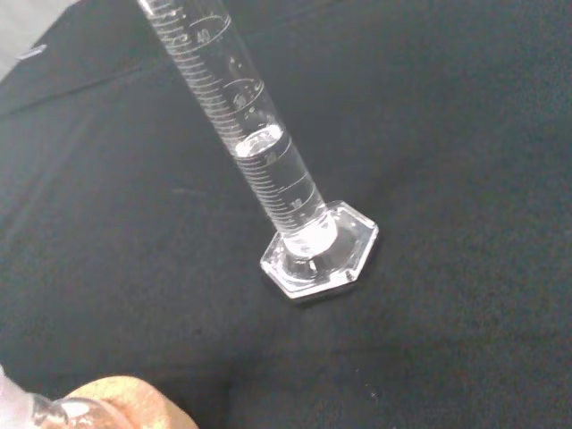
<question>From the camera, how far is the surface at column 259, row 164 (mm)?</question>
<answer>224 mm.</answer>
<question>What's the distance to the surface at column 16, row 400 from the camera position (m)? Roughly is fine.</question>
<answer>0.18 m.</answer>
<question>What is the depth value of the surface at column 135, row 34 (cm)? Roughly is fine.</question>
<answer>63 cm.</answer>
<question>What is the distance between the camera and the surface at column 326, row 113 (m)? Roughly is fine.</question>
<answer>0.36 m.</answer>
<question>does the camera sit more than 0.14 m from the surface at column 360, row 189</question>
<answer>Yes.</answer>
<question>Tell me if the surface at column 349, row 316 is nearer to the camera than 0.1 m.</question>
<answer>No.</answer>
